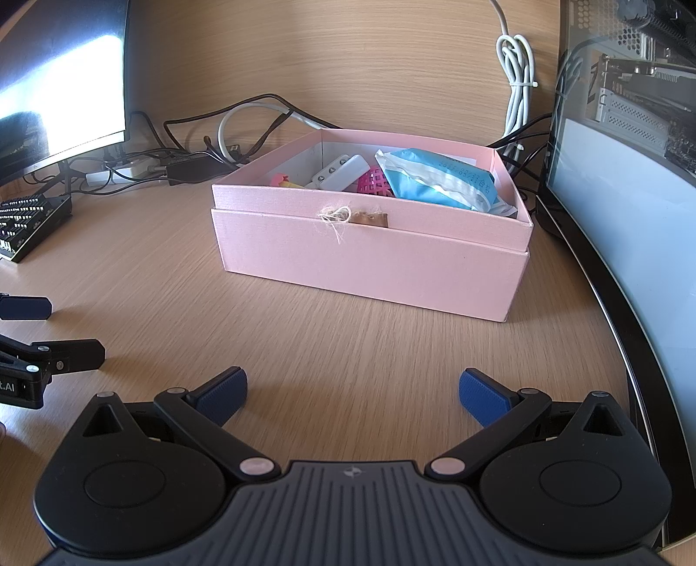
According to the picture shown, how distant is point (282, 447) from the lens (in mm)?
127

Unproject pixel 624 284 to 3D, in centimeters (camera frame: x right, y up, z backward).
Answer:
(17.3, 0.6, -15.3)

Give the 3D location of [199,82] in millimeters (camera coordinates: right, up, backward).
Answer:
(-242, 334, -394)

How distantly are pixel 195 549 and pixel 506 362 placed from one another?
171mm

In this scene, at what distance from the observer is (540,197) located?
0.303m

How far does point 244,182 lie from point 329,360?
0.476ft

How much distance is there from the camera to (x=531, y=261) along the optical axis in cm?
24.5

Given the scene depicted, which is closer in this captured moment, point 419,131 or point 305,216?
point 305,216

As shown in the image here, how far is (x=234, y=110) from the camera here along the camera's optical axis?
36.2cm

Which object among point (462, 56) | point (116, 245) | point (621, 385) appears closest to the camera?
point (621, 385)

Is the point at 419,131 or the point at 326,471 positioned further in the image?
the point at 419,131

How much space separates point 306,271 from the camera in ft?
0.676

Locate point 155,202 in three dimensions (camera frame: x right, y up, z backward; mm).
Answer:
(-257, 118, -356)

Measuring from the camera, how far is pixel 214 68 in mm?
376

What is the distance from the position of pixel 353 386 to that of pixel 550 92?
1.340ft

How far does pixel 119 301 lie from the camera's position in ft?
0.659

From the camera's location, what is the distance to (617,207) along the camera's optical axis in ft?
0.539

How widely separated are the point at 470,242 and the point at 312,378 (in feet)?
0.355

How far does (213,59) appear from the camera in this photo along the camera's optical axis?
36.7 centimetres

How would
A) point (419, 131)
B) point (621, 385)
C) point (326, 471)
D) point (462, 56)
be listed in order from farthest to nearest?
point (419, 131) → point (462, 56) → point (621, 385) → point (326, 471)

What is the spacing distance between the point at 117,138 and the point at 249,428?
431 mm

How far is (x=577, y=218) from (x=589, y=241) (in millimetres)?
44

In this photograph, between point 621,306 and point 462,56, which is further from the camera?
point 462,56
